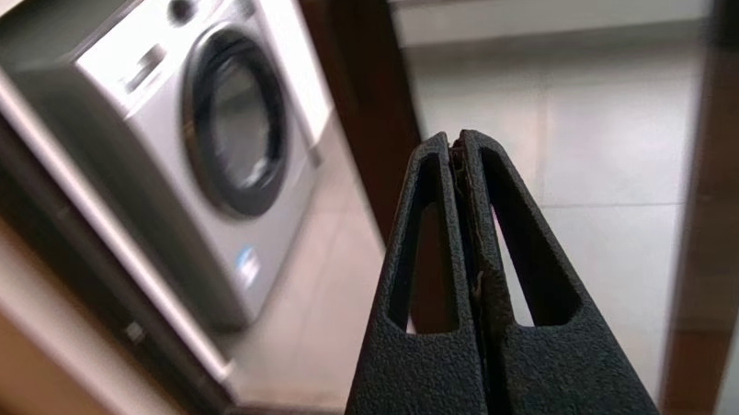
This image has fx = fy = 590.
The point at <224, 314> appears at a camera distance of 173 cm.
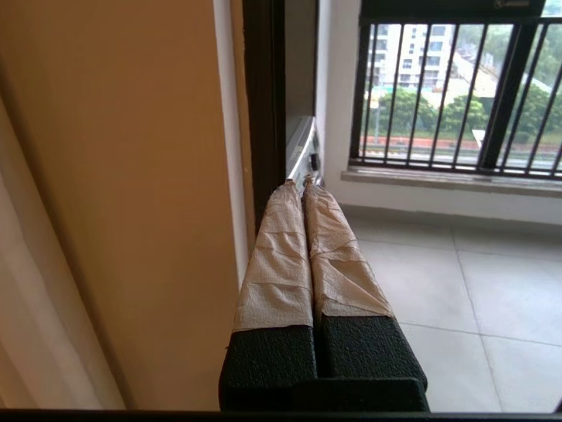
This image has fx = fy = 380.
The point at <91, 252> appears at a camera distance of 40 cm.
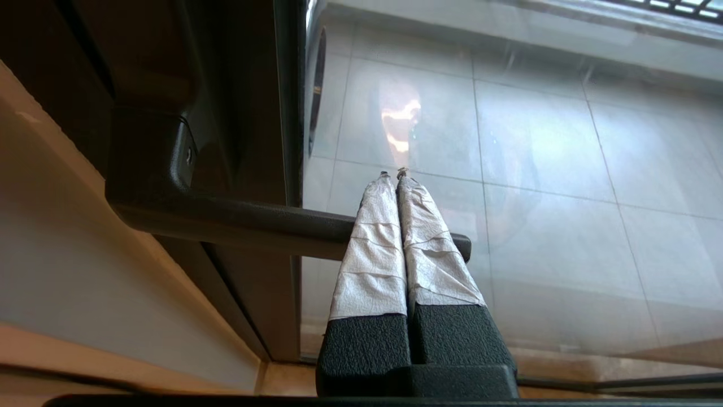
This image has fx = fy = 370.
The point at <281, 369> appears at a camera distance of 112 cm.
